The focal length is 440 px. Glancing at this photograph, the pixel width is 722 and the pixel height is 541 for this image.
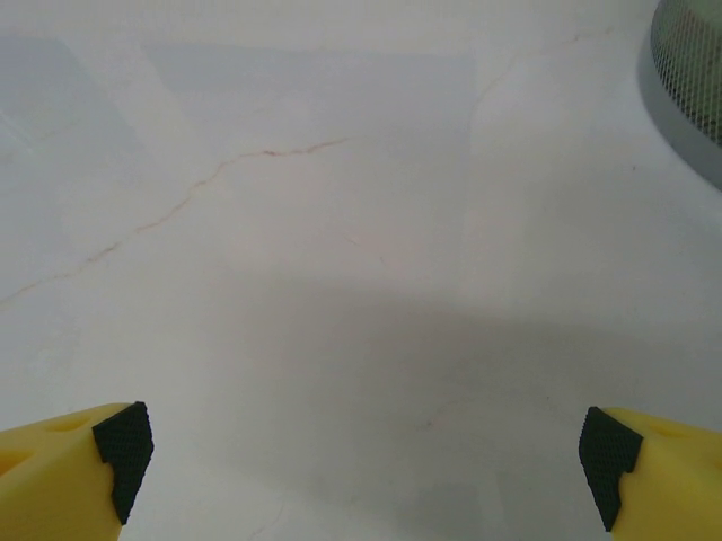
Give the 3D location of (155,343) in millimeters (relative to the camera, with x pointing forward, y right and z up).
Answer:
(196, -90, -32)

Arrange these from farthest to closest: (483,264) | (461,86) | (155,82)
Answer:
(155,82) > (461,86) > (483,264)

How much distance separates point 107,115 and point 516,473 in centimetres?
30.3

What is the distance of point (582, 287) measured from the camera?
0.584 feet

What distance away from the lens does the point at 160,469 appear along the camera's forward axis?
169mm

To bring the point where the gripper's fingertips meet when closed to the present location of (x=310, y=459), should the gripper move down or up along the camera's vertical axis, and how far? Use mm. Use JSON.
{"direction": "down", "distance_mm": 36}

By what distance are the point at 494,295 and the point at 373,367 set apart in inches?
2.27

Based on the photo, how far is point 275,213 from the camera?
0.221 m

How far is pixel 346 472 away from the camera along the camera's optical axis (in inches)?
6.22

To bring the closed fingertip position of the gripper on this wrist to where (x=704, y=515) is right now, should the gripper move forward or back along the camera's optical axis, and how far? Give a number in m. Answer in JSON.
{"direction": "back", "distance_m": 0.032}

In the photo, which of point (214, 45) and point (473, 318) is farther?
point (214, 45)

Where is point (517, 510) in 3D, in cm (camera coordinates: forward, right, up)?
(14.5, 5.2, -7.9)

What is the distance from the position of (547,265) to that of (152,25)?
32.5 centimetres

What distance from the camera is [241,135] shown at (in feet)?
0.829

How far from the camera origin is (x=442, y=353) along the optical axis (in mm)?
174

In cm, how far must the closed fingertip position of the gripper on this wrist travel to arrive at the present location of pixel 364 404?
7.7

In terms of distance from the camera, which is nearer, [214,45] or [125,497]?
[125,497]

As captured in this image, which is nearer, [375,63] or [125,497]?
[125,497]

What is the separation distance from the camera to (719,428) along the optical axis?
14.7 centimetres

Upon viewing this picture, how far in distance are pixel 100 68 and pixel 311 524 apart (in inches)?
12.77

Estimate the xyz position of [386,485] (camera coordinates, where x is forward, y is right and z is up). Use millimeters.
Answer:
(154, 10, -75)

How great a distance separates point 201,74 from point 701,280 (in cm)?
29.4

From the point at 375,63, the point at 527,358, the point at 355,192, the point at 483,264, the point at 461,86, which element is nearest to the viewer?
the point at 527,358

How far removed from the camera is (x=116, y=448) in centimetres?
8.4

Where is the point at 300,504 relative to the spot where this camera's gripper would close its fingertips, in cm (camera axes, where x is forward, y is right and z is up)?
(6.1, -2.2, -4.9)

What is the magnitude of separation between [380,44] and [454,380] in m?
0.212

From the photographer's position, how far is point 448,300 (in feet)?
0.605
